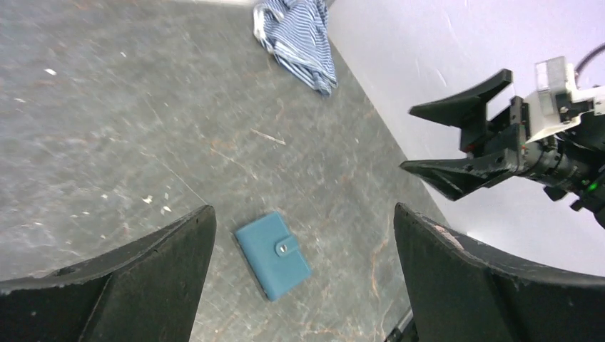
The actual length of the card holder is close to 11 cm.
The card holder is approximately 7 cm in width.
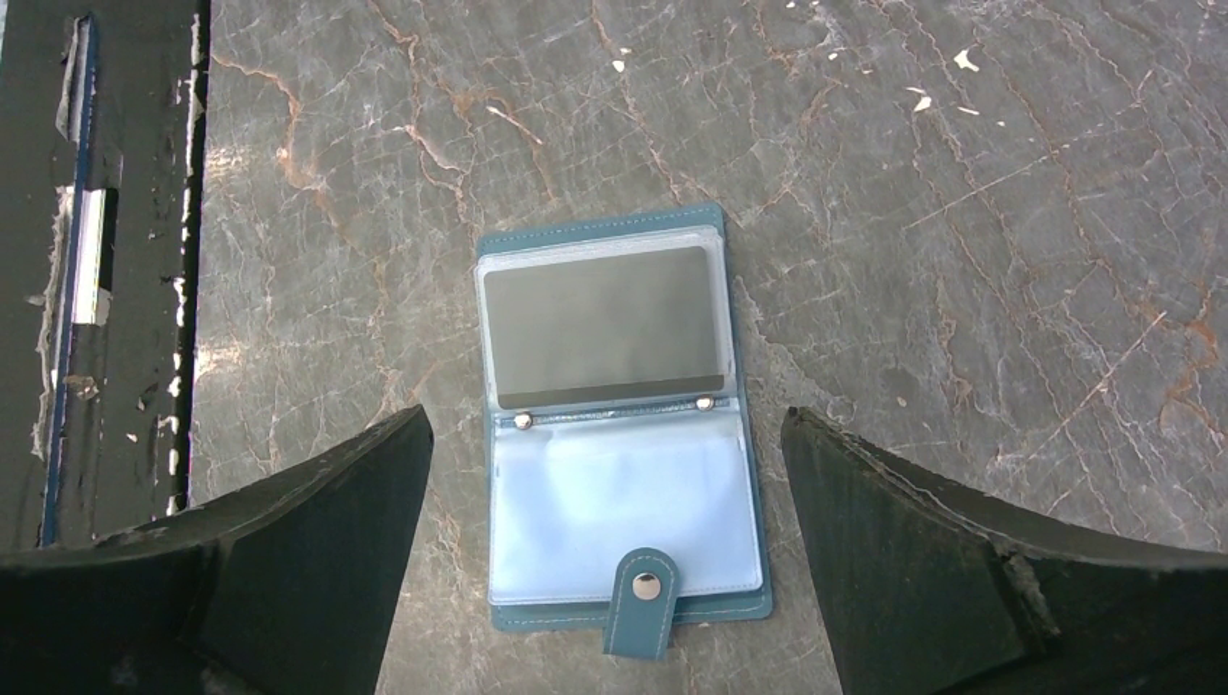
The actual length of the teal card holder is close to 17 cm.
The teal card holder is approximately 10 cm in width.
